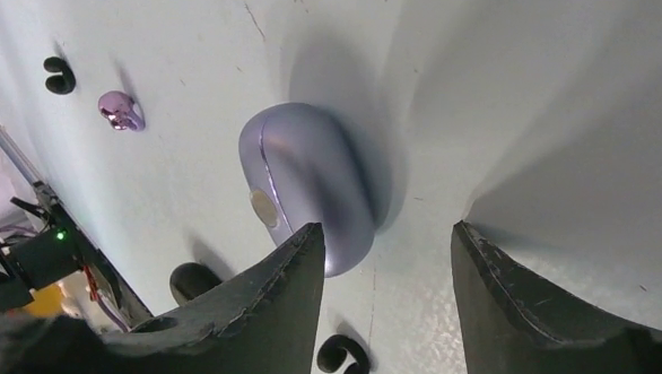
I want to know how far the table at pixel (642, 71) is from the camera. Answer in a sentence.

The table at pixel (642, 71) is at a depth of 0.089 meters.

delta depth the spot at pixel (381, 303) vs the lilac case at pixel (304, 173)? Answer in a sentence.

Compared with the lilac case at pixel (304, 173), the spot at pixel (381, 303) is farther from the lens by 0.045 meters.

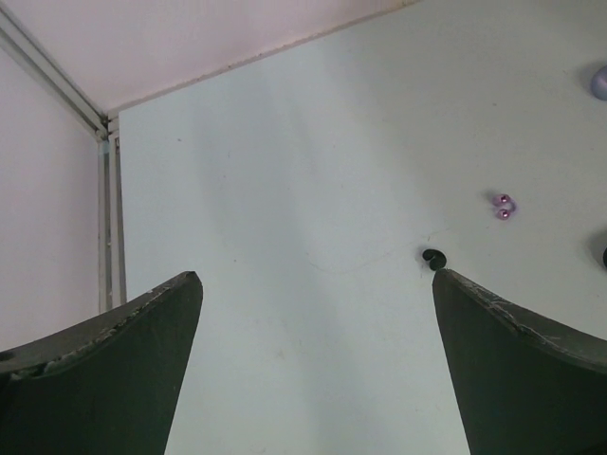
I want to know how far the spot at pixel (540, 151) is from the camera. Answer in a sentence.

The spot at pixel (540, 151) is at a depth of 0.477 meters.

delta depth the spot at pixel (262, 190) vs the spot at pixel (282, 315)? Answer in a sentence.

Compared with the spot at pixel (282, 315), the spot at pixel (262, 190) is farther from the lens by 0.087 meters.

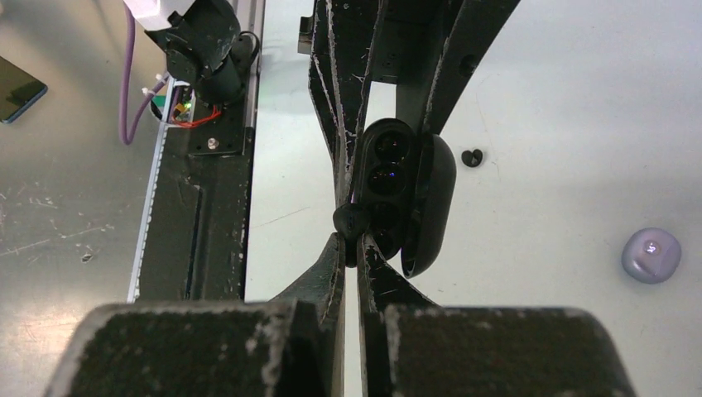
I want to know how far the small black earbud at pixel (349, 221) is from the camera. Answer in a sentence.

The small black earbud at pixel (349, 221) is at a depth of 0.145 meters.

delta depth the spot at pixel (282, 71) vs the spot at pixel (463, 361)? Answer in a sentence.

Compared with the spot at pixel (463, 361), the spot at pixel (282, 71) is farther from the lens by 0.482 meters.

